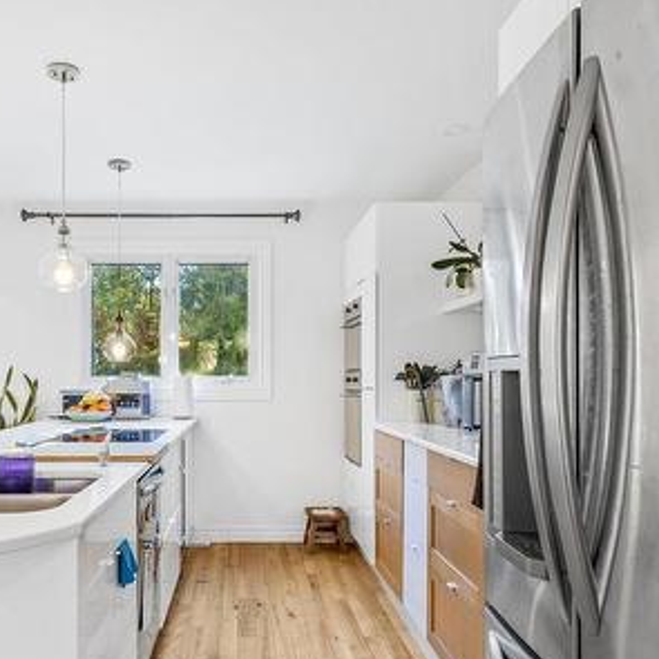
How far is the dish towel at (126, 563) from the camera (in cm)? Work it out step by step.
Edges: (125, 539), (127, 586)
Physical size: about 13.3 cm
Size in the image = sqrt((127 - 125)^2 + (586 - 539)^2) = 47 px
Focal length: about 650 px
Distance = focal length * physical size / size in the image = 650 * 13.3 / 47 = 183.9 cm
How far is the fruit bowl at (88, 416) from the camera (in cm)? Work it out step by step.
Edges: (64, 415), (113, 418)
Physical size: about 30.2 cm
Size in the image = sqrt((113 - 64)^2 + (418 - 415)^2) = 49 px
Distance = focal length * physical size / size in the image = 650 * 30.2 / 49 = 400.6 cm
